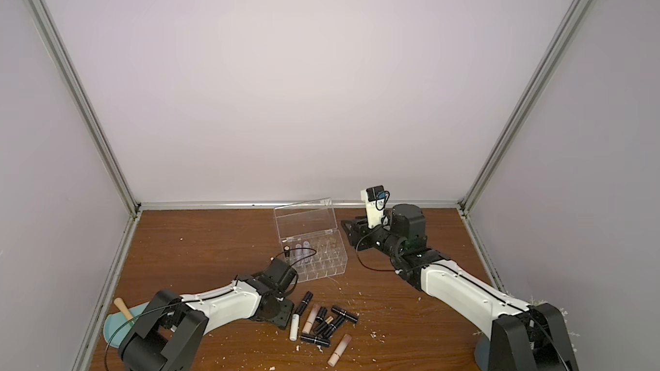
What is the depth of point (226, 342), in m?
0.92
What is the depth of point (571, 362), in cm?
47.2
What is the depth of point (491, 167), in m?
1.11
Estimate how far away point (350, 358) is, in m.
0.89
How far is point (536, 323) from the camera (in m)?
0.51
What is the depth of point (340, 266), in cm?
106.4
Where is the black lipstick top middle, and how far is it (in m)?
(308, 297), 0.987 m
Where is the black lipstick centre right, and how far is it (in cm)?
(327, 333), 91.7 cm
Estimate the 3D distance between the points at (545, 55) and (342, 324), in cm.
84.5
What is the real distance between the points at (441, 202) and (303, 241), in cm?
60.1
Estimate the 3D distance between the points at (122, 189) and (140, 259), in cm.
25.7
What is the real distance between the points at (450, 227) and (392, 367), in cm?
57.5
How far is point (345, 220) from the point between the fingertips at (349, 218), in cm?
3.6
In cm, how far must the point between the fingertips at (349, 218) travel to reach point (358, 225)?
10.5
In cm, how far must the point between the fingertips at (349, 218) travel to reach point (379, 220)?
10.9
